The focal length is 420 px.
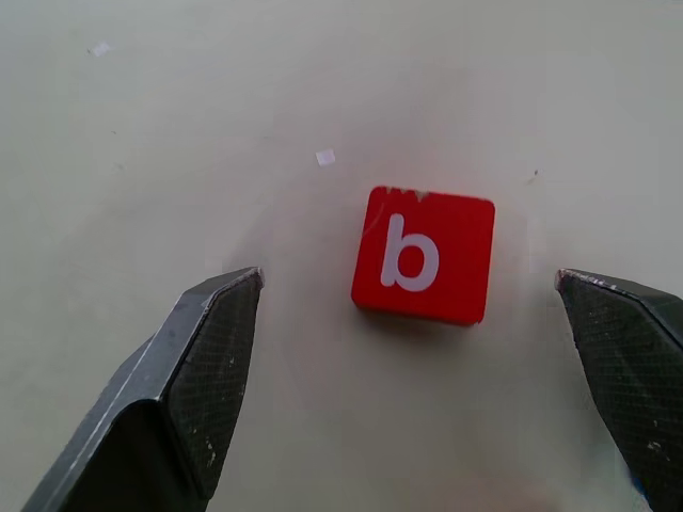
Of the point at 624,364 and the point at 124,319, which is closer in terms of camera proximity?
the point at 624,364

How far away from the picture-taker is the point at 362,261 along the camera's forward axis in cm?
9.8

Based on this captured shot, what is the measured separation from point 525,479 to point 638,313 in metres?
0.04

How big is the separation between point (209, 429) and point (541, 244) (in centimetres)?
8.7

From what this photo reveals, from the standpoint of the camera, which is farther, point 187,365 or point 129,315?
point 129,315

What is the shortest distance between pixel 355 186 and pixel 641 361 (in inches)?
2.91

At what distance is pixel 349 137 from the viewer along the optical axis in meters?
0.12

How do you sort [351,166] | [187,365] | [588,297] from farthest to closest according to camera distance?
1. [351,166]
2. [588,297]
3. [187,365]

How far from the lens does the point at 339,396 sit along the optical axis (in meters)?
0.10

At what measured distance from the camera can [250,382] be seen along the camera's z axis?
0.10 meters

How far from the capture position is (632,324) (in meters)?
0.07

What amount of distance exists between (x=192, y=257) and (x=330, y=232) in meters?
0.04

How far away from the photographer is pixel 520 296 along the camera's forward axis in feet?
0.33

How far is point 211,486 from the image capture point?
6.9 cm

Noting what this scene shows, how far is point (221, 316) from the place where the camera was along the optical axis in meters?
0.08

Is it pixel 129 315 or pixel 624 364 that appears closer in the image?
pixel 624 364

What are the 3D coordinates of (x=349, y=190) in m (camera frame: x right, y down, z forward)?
(0.004, -0.018, 0.114)

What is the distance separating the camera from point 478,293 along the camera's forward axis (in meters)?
0.09

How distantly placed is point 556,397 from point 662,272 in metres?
0.04

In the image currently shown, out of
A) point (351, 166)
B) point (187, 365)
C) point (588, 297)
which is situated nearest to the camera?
point (187, 365)

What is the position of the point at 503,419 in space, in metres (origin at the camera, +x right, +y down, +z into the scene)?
(0.037, 0.036, 0.092)

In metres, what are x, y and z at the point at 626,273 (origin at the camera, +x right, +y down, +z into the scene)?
(0.071, 0.004, 0.101)
